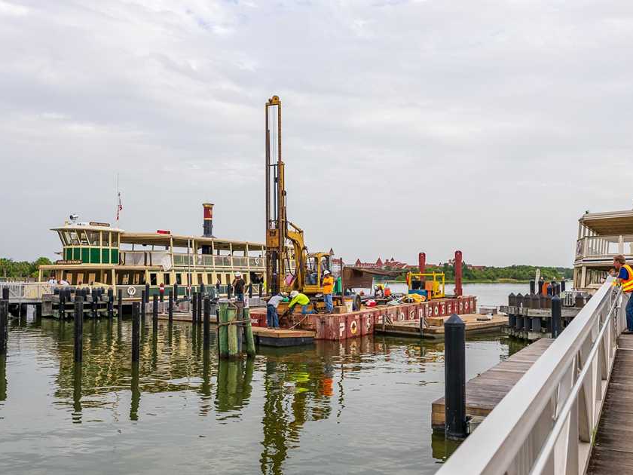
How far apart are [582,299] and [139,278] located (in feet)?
111

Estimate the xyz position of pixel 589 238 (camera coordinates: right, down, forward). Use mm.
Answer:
(10875, 49, 22934)

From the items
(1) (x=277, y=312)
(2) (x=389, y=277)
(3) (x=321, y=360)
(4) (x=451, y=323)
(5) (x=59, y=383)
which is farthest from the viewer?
(2) (x=389, y=277)

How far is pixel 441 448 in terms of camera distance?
418 inches

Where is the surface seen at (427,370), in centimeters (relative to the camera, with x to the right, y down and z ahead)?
(371, 443, 1942)

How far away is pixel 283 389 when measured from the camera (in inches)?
658

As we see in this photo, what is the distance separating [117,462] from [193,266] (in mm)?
37260

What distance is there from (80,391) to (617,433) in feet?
49.0

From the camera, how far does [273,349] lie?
23.7m

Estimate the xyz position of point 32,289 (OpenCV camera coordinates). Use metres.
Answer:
(-18.26, 3.33, 38.62)

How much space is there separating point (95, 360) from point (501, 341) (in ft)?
58.9

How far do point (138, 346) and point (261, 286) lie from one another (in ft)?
86.4

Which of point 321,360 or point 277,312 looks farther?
point 277,312

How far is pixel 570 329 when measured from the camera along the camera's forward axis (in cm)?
445

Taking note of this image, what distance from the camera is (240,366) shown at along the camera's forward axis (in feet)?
66.4

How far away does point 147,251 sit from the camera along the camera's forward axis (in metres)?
45.5

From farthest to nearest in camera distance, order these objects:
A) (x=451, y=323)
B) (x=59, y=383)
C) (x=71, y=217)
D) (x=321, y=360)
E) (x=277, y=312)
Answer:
1. (x=71, y=217)
2. (x=277, y=312)
3. (x=321, y=360)
4. (x=59, y=383)
5. (x=451, y=323)

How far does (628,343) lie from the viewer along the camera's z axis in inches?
400

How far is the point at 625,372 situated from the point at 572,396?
5.10 metres

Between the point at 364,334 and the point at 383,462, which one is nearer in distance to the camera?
the point at 383,462

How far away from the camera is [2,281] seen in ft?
152

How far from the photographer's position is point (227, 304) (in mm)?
21521

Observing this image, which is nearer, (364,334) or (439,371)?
(439,371)
